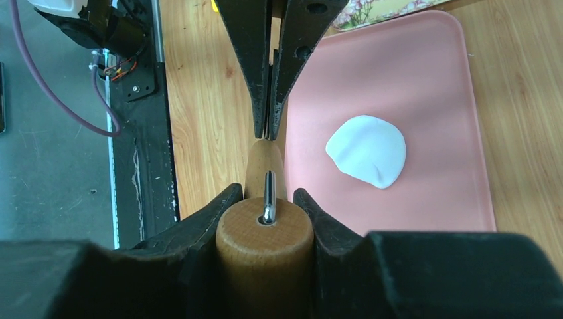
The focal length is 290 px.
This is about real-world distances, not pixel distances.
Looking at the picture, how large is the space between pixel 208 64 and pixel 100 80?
0.758 feet

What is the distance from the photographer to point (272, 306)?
8.8cm

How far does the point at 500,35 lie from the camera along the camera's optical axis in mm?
300

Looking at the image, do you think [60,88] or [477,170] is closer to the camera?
[477,170]

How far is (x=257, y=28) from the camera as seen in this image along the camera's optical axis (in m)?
0.123

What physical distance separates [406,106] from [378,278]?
326mm

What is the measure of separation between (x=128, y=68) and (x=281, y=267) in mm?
508

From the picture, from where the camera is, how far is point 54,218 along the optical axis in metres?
0.522

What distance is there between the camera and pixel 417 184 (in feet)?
1.026

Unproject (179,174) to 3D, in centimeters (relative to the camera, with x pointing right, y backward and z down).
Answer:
(-15.0, -43.1, 2.5)

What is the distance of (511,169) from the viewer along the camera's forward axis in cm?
28.5

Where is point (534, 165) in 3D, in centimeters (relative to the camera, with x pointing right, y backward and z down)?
(25.3, -27.8, 0.7)

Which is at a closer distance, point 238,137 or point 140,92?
point 238,137

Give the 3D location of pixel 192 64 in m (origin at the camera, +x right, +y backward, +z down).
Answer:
(-0.136, -0.446, -0.147)

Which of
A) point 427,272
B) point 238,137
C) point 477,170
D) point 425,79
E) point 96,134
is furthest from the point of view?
point 96,134

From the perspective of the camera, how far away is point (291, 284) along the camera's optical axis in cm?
8.7

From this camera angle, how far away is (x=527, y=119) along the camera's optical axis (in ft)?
0.934

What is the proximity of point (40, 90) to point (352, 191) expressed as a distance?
645 mm

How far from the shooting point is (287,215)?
0.097 metres

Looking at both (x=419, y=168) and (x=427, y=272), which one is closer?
(x=427, y=272)

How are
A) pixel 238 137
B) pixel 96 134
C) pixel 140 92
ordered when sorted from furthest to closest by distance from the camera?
pixel 96 134 > pixel 140 92 > pixel 238 137

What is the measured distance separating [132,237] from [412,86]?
456 mm

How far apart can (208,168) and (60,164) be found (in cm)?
32.9
